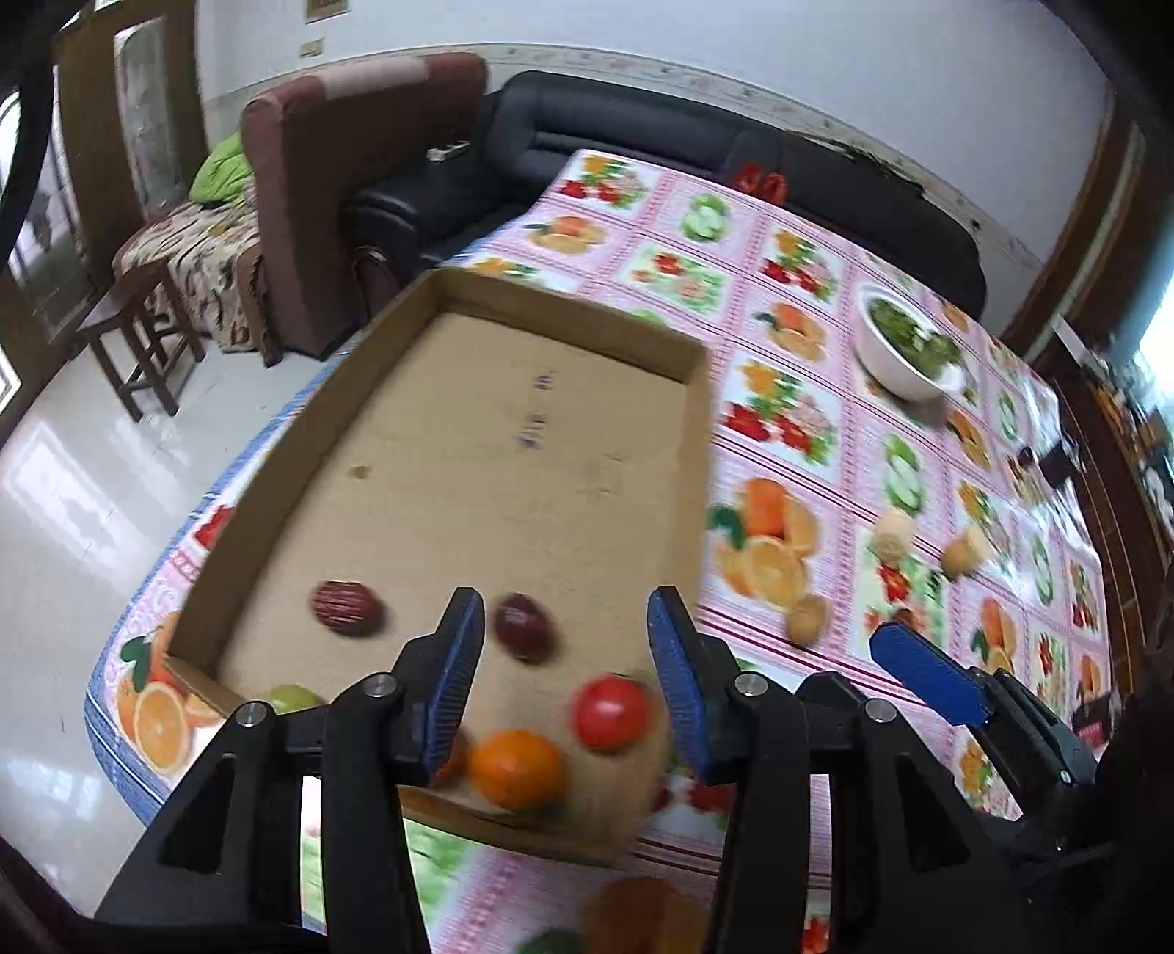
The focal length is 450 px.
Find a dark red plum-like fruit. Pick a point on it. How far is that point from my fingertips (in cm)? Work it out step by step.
Where the fingertips would meet: at (564, 600), depth ≈ 13.1 cm
Dark red plum-like fruit: at (523, 628), depth ≈ 17.8 cm
Ahead = object depth − fingertip depth = 17.8 − 13.1 = 4.7 cm
Right of the fingertips ≈ -1.7 cm
Down from the fingertips ≈ 2.5 cm
Distance = √(ahead² + right² + down²) = √(4.7² + (-1.7)² + 2.5²) = 5.6 cm
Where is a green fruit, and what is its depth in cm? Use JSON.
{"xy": [294, 696], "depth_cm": 14.9}
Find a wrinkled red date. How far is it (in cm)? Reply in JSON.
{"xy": [345, 607], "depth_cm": 17.5}
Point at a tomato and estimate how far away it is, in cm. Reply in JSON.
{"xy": [611, 712], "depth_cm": 15.9}
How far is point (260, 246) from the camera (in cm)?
98.7
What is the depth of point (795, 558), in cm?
24.7
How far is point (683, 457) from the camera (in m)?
0.270
